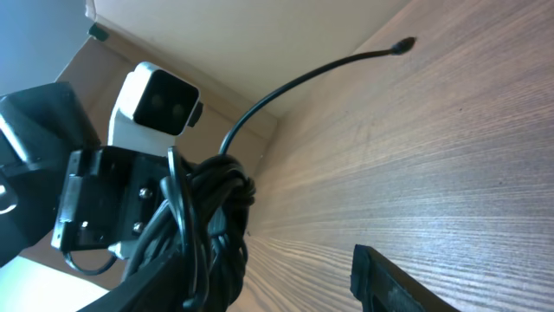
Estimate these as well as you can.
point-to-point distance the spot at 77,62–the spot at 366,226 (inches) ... 42.8
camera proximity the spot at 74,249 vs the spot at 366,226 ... spot at 74,249
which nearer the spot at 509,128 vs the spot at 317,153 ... spot at 509,128
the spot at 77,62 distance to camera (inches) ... 37.9
